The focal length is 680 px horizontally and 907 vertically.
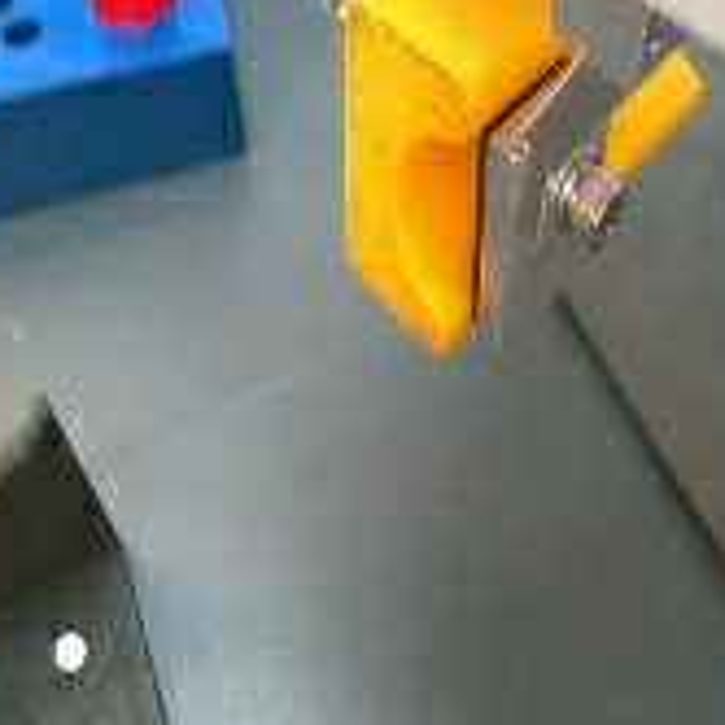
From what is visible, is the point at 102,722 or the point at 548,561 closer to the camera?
the point at 102,722

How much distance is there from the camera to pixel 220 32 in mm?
341

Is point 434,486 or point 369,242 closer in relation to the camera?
point 369,242

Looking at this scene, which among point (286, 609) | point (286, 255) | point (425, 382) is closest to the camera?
point (286, 609)

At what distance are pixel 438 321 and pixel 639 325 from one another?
0.187 metres

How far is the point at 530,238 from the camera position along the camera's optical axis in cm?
11.8

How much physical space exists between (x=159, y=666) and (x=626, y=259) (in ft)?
0.742

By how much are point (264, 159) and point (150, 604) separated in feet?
0.623

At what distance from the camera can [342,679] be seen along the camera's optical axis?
0.805 feet

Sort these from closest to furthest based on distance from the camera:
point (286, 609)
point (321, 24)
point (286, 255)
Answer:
point (286, 609) < point (286, 255) < point (321, 24)

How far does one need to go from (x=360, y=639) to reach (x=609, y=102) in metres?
0.185

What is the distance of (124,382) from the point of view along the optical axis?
30.9 centimetres

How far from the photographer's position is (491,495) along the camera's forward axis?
0.908 feet

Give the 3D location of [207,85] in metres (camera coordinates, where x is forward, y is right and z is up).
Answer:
(0.346, -0.076, 0.103)

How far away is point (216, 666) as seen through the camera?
250 millimetres

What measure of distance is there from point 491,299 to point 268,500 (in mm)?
173

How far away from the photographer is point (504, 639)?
249 millimetres

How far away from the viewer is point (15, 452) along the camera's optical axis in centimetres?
21.5

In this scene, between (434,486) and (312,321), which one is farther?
(312,321)

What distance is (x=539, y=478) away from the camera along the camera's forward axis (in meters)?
0.280

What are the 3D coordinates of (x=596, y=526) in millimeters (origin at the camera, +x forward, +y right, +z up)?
(268, 95, -50)

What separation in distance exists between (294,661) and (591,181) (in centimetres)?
18.6

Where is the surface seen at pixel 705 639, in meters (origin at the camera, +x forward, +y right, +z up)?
(0.245, 0.129, -0.079)
